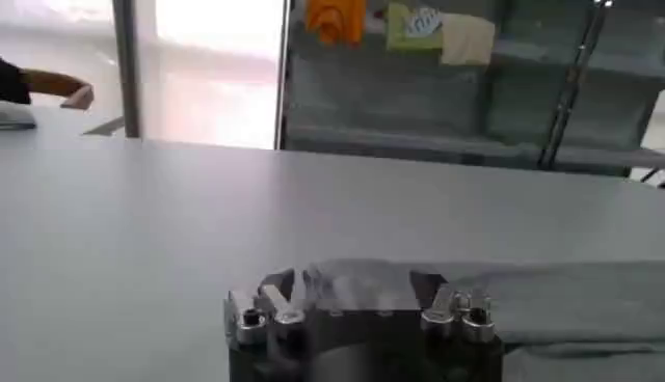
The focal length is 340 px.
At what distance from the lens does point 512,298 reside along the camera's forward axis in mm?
295

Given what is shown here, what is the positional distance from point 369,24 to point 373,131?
35.0 centimetres

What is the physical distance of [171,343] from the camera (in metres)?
0.212

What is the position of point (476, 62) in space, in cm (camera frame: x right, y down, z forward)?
(49.3, -45.8, 117.6)

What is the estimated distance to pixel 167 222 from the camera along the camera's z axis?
0.350m

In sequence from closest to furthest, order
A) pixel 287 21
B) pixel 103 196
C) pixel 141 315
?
pixel 141 315 < pixel 103 196 < pixel 287 21

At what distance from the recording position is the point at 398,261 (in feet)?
1.094

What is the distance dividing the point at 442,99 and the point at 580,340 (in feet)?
4.861

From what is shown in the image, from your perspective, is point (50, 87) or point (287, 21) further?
point (50, 87)

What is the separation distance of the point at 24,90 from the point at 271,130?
994mm

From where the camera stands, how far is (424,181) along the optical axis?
0.584m

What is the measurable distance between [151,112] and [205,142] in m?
0.282

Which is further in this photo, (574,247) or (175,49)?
(175,49)

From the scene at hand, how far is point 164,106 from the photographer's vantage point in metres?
1.636

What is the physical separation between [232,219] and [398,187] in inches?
10.71

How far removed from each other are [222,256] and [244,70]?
146.8 cm

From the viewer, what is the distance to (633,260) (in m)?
0.398

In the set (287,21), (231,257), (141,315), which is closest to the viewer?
(141,315)

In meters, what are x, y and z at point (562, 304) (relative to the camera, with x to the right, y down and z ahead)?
(0.198, 0.094, 0.293)

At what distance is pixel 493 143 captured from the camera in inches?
53.40

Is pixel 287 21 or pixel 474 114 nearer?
pixel 287 21

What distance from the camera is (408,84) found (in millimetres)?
1538

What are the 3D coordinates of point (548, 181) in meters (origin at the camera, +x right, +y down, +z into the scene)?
(0.435, -0.029, 0.690)
